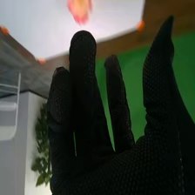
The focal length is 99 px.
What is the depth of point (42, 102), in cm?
282.3
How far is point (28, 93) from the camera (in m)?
2.454
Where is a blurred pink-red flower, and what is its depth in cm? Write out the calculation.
Position in the image: (80, 9)
Edges: (70, 12), (90, 12)
Size in pixels = 90 - 70 = 20 px
True size ~ 3.8 cm
Distance = focal length * true size / size in pixels = 99 * 3.8 / 20 = 18.8 cm
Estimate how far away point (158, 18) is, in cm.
23.4
